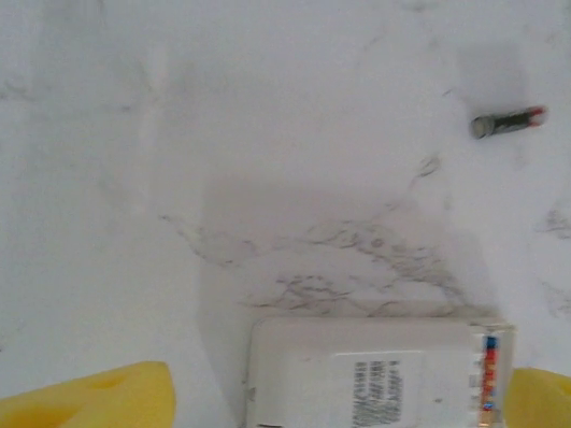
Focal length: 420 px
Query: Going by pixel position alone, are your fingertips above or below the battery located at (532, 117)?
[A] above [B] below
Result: [B]
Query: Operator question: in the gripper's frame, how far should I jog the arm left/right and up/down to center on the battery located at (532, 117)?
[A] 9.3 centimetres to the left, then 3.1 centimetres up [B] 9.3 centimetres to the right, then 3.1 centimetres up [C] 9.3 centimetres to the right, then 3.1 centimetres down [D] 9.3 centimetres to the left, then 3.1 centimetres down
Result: [B]
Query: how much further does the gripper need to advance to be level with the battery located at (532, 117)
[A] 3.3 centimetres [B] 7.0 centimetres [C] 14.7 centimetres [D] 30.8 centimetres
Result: [C]
